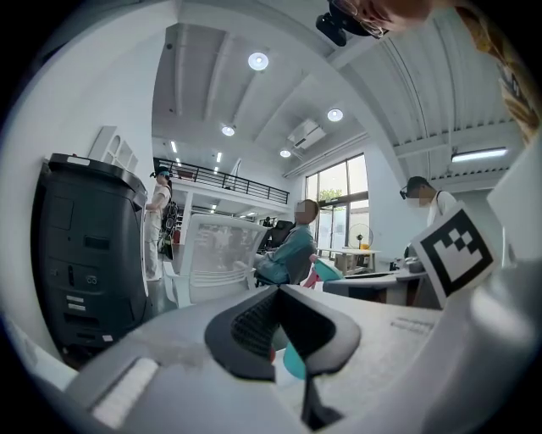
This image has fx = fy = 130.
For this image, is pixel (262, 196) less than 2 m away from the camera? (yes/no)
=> No.
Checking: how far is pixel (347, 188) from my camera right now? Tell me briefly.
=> Looks like 4.22 m.
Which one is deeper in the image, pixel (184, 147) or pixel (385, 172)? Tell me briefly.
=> Pixel (184, 147) is deeper.
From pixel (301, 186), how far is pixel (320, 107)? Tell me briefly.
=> It's about 3.38 m.
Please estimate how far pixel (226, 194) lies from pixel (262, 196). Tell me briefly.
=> About 1.67 m.
